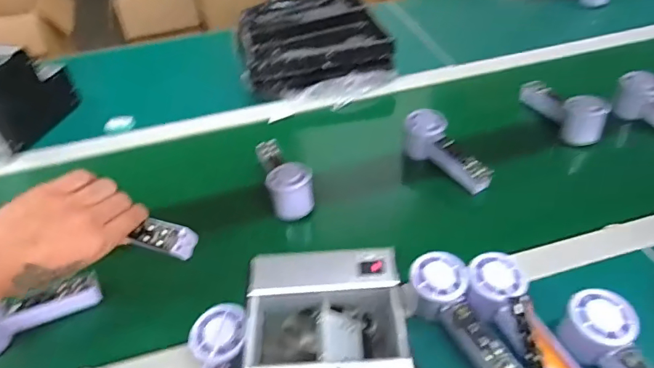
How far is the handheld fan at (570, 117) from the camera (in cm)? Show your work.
Edge pixels: (518, 96), (606, 120)
Real span: about 14.7 cm
Span in the image = sqrt((606 - 518)^2 + (120 - 96)^2) = 91 px
Focal length: about 470 px
Depth = focal length * real span / span in the image = 470 * 14.7 / 91 = 75.9 cm
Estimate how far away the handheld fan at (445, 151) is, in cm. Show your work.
Edge pixels: (404, 122), (492, 174)
Real span: about 15.2 cm
Span in the image = sqrt((492 - 404)^2 + (174 - 122)^2) = 102 px
Depth = focal length * real span / span in the image = 470 * 15.2 / 102 = 70.0 cm
